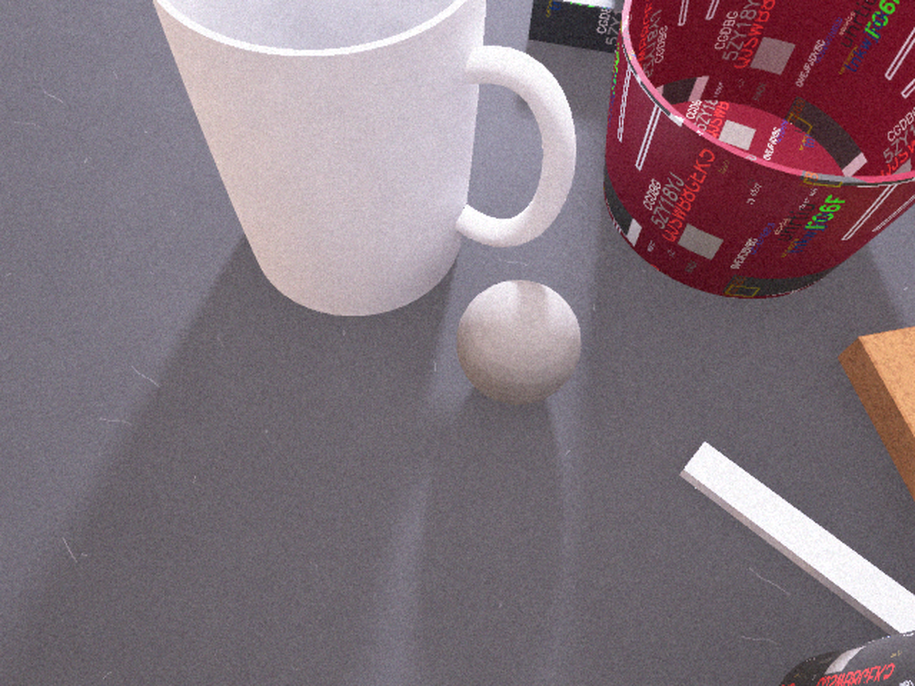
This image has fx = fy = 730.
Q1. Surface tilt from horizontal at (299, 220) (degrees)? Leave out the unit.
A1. 88

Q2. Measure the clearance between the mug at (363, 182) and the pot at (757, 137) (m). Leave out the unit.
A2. 0.034

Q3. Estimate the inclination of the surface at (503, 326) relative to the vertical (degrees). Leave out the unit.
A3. 66

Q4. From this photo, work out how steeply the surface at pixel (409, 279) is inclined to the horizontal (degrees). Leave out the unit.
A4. 87

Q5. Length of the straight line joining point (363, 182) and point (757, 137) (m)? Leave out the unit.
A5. 0.201

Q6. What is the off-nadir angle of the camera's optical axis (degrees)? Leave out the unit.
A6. 30

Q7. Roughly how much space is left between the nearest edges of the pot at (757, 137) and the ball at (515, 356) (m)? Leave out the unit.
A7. 0.050

